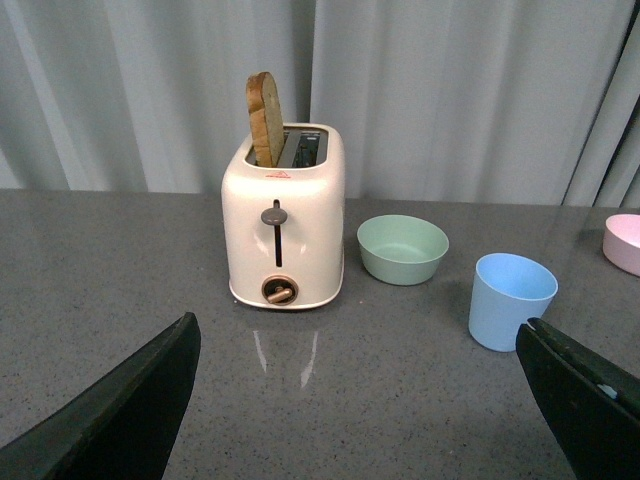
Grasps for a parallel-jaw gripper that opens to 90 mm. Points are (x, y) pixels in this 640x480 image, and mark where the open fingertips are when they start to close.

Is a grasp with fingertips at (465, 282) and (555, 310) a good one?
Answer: Yes

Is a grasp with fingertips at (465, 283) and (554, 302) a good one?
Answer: Yes

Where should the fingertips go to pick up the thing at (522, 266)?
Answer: [[465, 282], [556, 311]]

